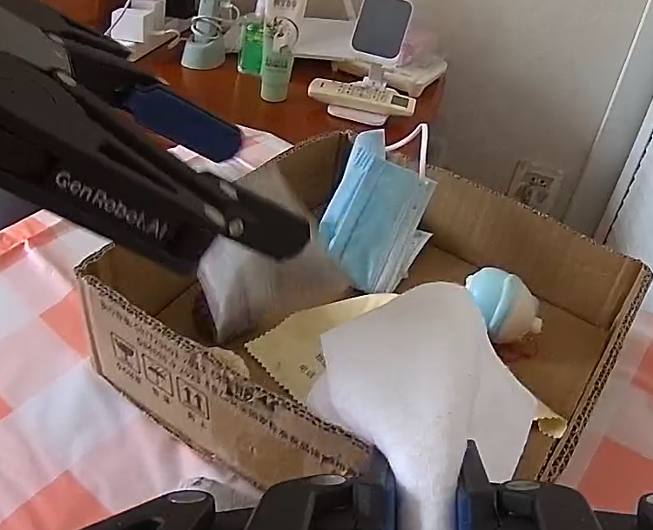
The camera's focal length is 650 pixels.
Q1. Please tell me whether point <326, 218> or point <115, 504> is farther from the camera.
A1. point <326, 218>

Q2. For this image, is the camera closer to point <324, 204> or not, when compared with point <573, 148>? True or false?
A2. true

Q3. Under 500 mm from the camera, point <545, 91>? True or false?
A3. false

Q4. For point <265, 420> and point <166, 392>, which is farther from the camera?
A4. point <166, 392>

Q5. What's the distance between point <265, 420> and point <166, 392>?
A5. 69 mm

